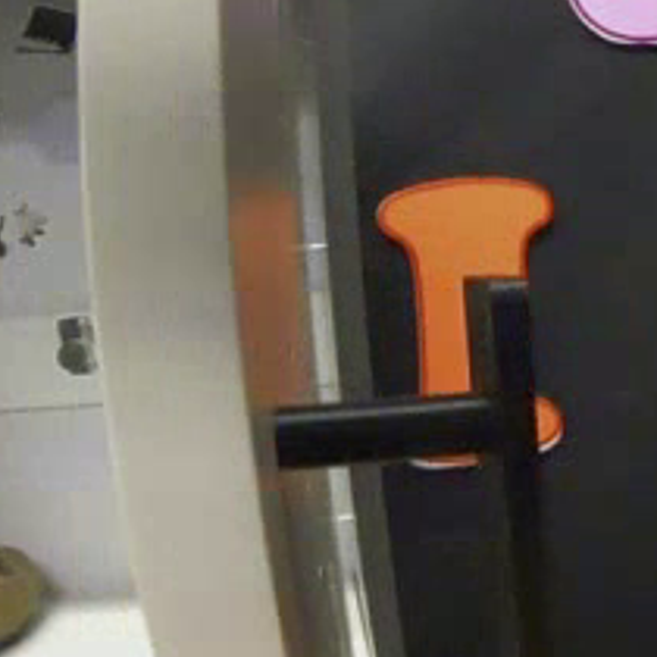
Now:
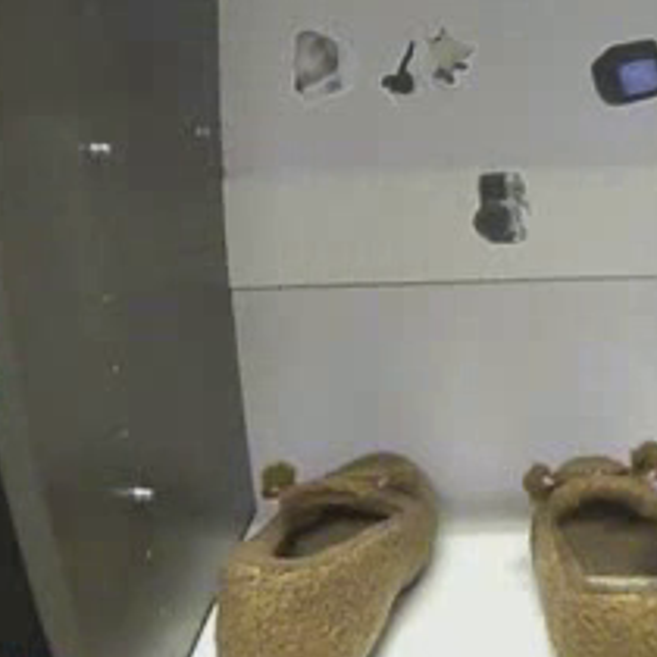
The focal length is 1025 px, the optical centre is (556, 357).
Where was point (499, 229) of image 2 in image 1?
[76, 364]
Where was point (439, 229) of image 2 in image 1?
[32, 366]
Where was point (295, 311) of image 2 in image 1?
out of view
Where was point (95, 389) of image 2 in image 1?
out of view
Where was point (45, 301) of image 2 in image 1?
out of view
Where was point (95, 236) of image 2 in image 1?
out of view
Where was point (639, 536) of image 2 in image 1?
hidden
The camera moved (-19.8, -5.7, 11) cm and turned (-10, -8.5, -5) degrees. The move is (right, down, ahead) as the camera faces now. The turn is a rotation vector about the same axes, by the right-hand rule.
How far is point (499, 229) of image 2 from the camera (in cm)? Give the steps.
Match in image 1: (76, 364)
Lens distortion: too large to triangulate
Depth by eye ~ 59.3 cm
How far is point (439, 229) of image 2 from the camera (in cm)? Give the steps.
Match in image 1: (32, 366)
Lens distortion: too large to triangulate
Depth by eye ~ 59.1 cm
